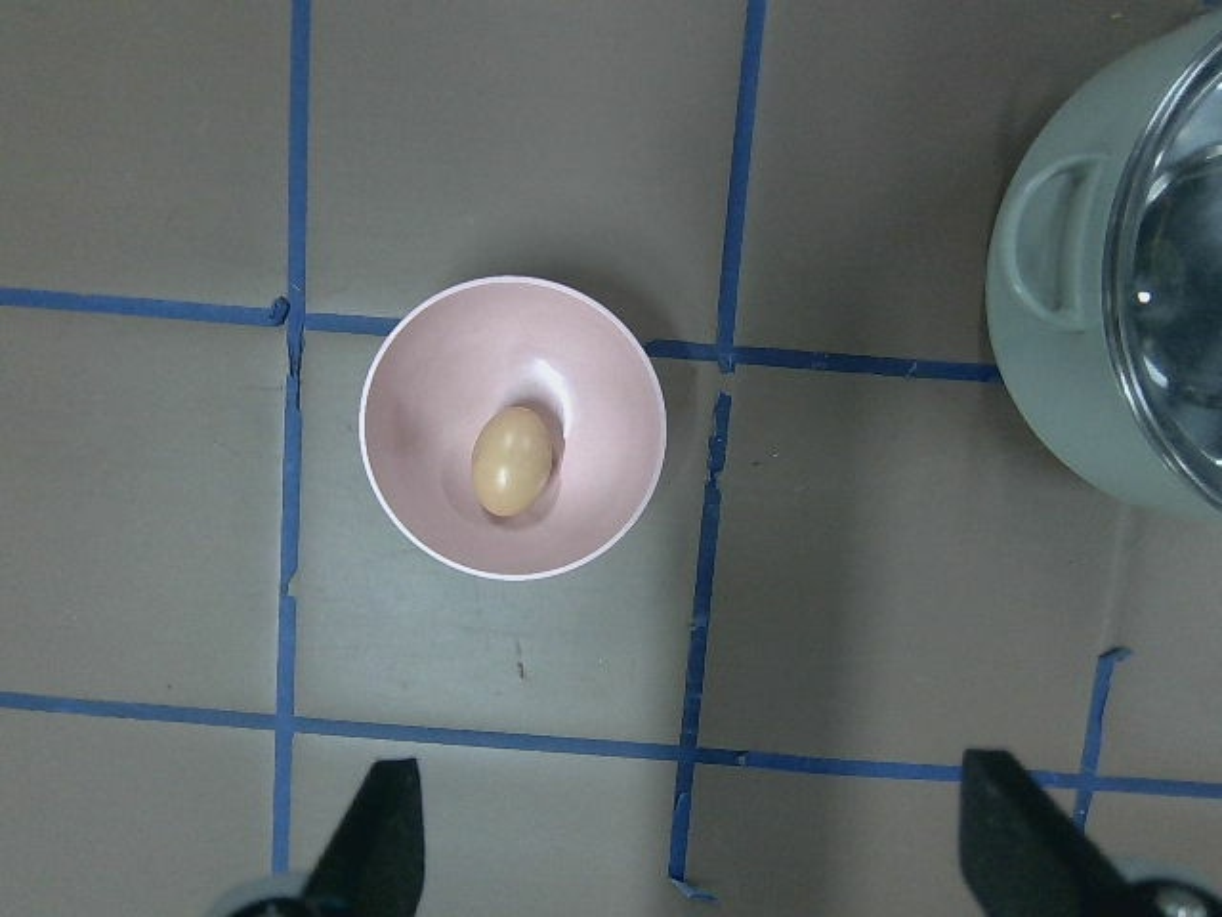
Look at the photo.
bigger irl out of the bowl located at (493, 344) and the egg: the bowl
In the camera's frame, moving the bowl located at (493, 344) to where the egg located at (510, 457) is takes 1.2 cm right, 6.2 cm down and 2.0 cm back.
